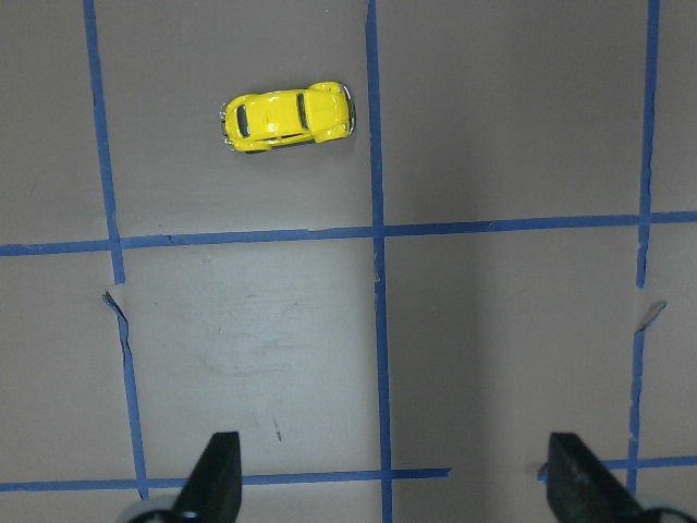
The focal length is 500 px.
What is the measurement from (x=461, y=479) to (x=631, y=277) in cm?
25.3

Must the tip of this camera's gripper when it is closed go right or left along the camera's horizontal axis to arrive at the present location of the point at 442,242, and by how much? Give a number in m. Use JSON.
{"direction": "right", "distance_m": 0.071}

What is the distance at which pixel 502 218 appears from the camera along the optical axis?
0.459 meters

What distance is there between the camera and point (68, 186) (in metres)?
0.456

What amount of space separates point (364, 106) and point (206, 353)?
0.271 metres

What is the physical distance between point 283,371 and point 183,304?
0.370 feet

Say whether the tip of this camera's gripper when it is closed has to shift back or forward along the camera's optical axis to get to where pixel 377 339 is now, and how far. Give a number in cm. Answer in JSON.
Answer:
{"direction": "forward", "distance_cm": 31.7}

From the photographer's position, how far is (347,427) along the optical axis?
1.609 ft

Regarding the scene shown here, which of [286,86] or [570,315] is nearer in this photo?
[286,86]

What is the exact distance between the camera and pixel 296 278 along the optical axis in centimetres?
46.8

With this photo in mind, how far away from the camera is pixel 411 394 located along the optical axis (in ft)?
1.592

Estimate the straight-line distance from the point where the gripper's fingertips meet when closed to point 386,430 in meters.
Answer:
0.348

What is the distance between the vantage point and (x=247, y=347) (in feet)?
1.570

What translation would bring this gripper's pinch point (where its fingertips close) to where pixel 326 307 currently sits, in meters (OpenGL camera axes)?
(-0.036, 0.016, -0.312)

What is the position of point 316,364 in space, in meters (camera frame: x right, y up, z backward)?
(-0.033, -0.096, -0.481)

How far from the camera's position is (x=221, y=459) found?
0.422 feet

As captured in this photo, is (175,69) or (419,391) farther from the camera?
(419,391)

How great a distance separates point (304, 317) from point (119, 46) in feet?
0.947

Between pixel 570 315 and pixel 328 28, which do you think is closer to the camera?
pixel 328 28

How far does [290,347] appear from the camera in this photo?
1.570 feet

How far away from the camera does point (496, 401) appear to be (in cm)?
48.6

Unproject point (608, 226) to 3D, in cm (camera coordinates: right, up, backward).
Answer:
(23.4, 3.4, -46.0)

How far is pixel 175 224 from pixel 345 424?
9.75 inches

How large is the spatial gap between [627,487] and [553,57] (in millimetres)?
417

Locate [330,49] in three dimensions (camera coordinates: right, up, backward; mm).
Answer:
(-18, 186, -439)
